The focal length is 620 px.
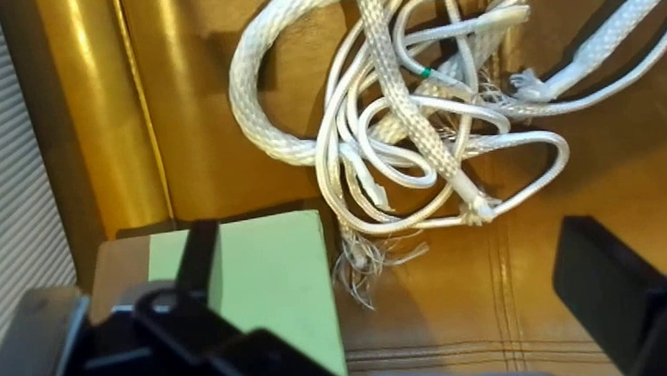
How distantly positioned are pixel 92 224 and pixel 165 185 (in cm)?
5.8

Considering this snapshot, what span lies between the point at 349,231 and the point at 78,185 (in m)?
0.183

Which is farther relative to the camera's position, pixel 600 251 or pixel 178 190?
pixel 178 190

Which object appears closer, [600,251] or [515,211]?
[600,251]

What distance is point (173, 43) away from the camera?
0.376 meters

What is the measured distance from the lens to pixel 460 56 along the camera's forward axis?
1.217 feet

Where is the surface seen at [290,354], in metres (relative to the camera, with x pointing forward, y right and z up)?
(0.094, -0.007, -0.025)

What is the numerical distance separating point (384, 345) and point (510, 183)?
13.5 centimetres

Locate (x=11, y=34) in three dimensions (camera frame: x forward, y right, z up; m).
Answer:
(0.364, -0.199, 0.095)

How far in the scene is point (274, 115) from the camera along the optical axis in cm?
39.0

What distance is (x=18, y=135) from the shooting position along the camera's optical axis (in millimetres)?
353

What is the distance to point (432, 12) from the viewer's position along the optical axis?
368 millimetres

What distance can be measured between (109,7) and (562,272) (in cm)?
31.0

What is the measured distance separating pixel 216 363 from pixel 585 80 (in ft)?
1.116

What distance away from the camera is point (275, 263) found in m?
0.363

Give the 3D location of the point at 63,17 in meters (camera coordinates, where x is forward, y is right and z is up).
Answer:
(0.362, -0.164, 0.104)

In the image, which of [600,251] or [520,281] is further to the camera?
[520,281]

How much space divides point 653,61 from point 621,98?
26 millimetres

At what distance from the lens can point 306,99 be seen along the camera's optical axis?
1.269 ft

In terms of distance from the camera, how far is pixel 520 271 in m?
0.413

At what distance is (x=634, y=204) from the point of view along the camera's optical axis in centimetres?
39.7
